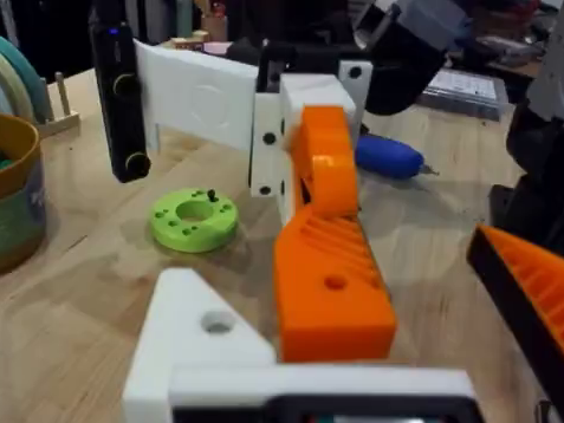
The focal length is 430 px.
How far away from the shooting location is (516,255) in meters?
0.181

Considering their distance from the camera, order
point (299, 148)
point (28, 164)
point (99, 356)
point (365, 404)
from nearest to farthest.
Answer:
point (365, 404) < point (299, 148) < point (99, 356) < point (28, 164)

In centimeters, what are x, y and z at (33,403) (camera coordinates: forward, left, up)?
(27.8, 16.3, -12.6)

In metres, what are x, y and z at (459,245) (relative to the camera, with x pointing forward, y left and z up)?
(0.471, -0.192, -0.037)

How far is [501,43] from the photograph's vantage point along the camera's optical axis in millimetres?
1360

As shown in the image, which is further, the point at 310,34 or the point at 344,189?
the point at 310,34

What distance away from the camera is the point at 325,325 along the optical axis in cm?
13.7

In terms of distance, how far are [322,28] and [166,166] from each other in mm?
289

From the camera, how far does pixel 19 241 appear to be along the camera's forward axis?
14.16 inches

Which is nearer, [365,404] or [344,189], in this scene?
[365,404]

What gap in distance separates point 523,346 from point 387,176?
0.420m

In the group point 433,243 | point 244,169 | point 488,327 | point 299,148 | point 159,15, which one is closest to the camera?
point 299,148

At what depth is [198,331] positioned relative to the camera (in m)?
0.126

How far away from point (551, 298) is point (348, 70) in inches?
6.05

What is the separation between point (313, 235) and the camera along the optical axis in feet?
0.581

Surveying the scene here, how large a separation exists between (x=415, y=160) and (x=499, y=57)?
0.959m

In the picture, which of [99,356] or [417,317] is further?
[417,317]

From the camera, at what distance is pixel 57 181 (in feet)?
1.591

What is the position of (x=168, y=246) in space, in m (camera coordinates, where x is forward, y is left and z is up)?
(0.409, 0.109, -0.033)

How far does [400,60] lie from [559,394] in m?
0.268

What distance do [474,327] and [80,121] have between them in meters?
0.561

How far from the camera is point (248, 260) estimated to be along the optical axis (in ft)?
1.355

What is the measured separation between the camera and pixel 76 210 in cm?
44.5
